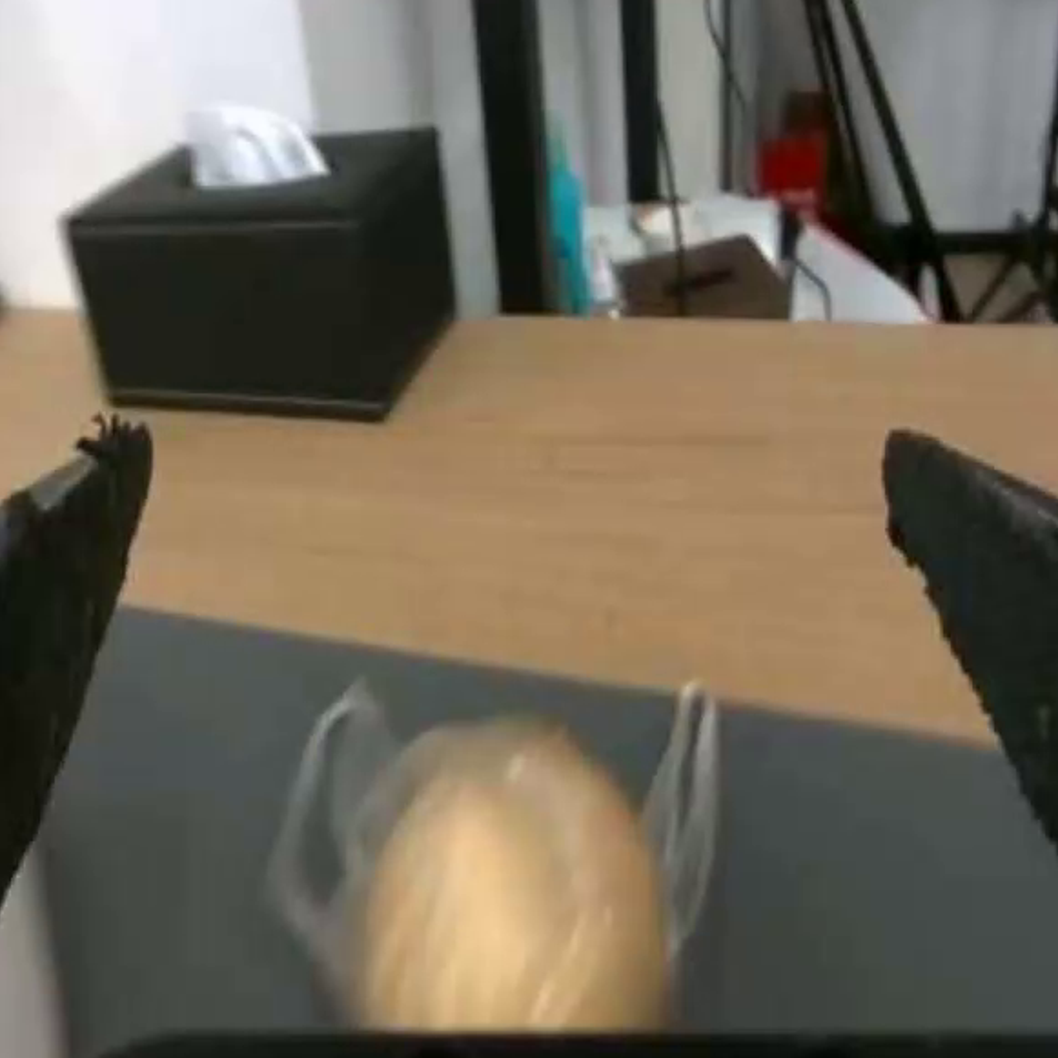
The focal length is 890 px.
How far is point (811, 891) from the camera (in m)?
0.257
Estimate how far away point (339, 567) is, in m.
0.411
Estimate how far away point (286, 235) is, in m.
0.502
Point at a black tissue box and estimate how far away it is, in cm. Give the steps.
Position in the image: (294, 297)
Opposite edges: (85, 300), (449, 269)
Size in pixels = √((449 - 85)² + (300 - 269)²) = 365 px
Actual size ≈ 23.2 cm
Depth = focal length · actual size / size in pixels = 890 · 23.2 / 365 = 56.6 cm
